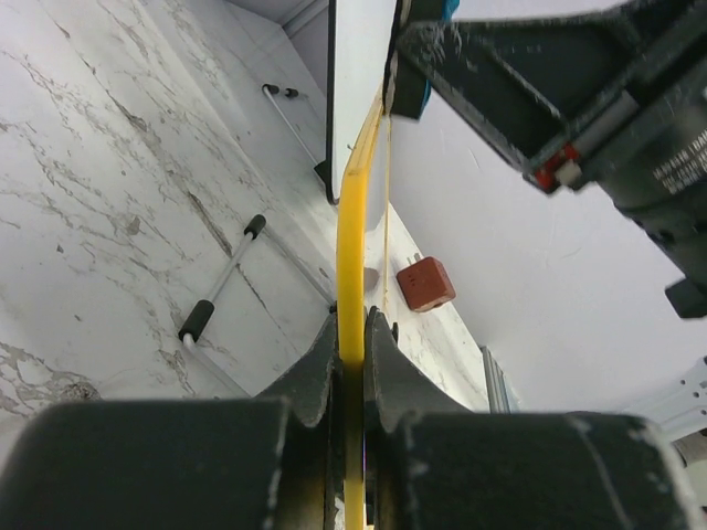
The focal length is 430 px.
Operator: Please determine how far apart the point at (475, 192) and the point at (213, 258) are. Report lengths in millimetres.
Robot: About 621 millimetres
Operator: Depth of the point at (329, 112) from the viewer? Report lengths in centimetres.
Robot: About 37.2 centimetres
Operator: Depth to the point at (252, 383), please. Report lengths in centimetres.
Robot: About 25.6 centimetres
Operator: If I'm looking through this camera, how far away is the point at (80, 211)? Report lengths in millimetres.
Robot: About 208 millimetres
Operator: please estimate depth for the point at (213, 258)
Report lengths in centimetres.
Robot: About 28.0 centimetres
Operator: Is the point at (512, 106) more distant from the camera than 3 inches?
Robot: Yes
